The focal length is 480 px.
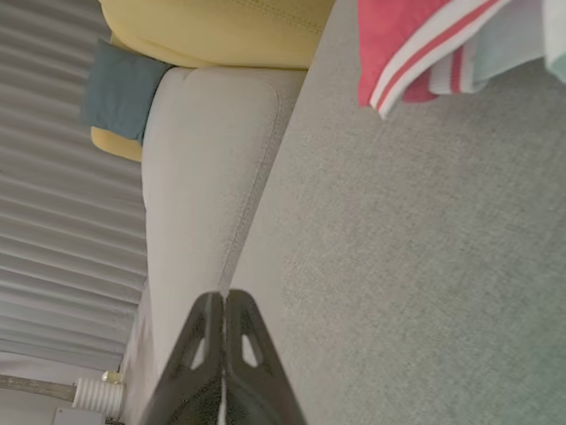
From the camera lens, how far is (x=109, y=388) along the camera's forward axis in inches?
132.24

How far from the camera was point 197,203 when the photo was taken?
0.77 m

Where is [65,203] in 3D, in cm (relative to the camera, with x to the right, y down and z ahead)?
(-168.7, -8.0, 359.8)

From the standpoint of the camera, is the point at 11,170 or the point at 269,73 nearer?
the point at 269,73

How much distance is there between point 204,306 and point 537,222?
11.6 centimetres

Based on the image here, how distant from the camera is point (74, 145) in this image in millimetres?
3518

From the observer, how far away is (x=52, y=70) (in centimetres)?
336.4

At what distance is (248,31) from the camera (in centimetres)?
57.4

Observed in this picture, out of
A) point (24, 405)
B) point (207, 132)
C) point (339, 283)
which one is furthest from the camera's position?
point (24, 405)

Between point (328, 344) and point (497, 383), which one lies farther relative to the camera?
point (328, 344)

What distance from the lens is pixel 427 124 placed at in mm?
222

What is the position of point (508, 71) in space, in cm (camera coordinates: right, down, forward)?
(8.0, -5.0, 19.0)

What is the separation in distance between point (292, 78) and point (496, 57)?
51.0cm

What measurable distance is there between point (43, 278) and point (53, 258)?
0.638 ft

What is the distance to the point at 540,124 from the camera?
0.559 ft

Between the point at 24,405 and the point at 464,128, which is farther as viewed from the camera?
the point at 24,405

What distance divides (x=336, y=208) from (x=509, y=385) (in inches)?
5.49

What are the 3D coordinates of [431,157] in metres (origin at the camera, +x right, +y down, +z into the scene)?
(0.060, -0.022, 0.213)

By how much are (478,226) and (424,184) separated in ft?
0.12

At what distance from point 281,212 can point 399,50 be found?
19.8 centimetres

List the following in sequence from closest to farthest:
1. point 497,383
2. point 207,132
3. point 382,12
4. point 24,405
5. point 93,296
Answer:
point 497,383 → point 382,12 → point 207,132 → point 24,405 → point 93,296

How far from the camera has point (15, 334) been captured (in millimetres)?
3752

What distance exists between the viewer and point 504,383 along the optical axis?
152mm
